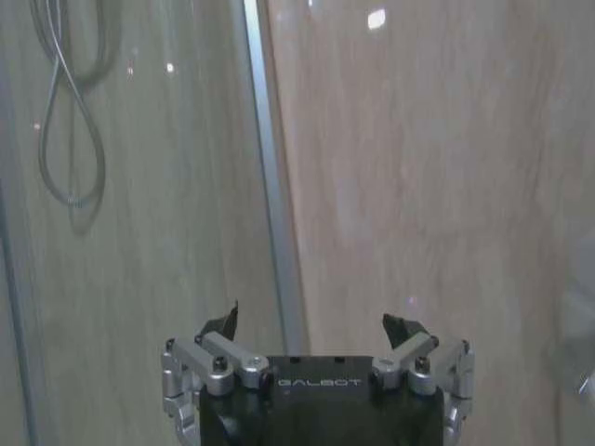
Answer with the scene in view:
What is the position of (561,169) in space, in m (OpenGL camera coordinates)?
(0.318, 0.059, -0.365)

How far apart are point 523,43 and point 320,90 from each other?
27.2cm

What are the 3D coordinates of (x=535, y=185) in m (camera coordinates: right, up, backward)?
(0.294, 0.045, -0.374)

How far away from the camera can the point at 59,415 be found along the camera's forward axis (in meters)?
0.647

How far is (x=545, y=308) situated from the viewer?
361mm

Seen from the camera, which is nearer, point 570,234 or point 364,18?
point 570,234

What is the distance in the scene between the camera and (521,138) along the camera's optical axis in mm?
381

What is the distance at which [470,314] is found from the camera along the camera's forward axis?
393 millimetres

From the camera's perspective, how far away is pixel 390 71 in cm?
43.8

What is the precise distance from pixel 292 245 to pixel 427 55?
285mm

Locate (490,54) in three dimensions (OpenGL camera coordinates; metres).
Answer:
(0.252, 0.179, -0.397)

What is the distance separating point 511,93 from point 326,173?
25.5cm

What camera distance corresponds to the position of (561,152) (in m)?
0.366

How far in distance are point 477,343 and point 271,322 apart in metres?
0.275

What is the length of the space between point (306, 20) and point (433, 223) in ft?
1.014

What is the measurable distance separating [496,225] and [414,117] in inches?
6.01

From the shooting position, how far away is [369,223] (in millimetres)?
441

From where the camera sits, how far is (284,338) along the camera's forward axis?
0.455 meters

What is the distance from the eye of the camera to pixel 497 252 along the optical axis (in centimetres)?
38.5
